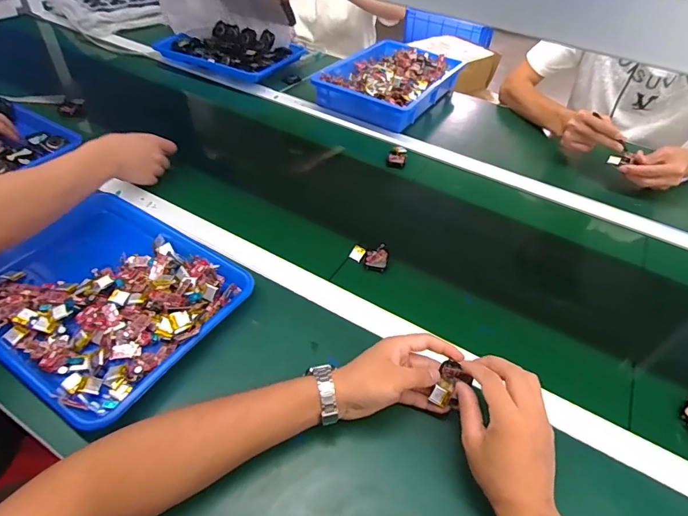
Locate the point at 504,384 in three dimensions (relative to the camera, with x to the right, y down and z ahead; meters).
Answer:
(0.149, 0.117, 0.378)

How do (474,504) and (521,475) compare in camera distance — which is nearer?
(521,475)

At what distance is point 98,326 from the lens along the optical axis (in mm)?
496

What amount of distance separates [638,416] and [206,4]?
121.6 centimetres

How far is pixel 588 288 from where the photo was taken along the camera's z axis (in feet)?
3.471

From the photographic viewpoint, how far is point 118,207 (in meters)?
0.644

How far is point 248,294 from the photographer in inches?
21.23

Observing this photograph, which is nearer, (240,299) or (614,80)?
(240,299)

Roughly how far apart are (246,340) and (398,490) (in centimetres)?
25.4

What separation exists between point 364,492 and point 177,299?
0.306 m

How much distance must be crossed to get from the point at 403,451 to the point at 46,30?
1483 mm

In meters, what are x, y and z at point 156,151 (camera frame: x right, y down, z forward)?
(-0.302, -0.172, 0.674)

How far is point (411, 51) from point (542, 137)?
39.3 centimetres

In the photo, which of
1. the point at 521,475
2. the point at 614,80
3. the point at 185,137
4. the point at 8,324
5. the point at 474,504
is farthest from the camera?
the point at 185,137

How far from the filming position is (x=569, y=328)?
111.0cm

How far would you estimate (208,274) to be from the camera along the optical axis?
544 mm

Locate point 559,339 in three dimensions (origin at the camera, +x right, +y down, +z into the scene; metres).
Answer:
(0.295, 0.112, 0.556)

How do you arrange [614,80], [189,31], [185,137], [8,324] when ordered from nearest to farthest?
[8,324] < [614,80] < [189,31] < [185,137]

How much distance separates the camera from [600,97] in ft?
2.995

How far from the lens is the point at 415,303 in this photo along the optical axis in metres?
0.624

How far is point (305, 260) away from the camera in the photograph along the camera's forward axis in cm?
112.9

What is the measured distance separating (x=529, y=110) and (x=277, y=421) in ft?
2.783

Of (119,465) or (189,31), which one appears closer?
(119,465)
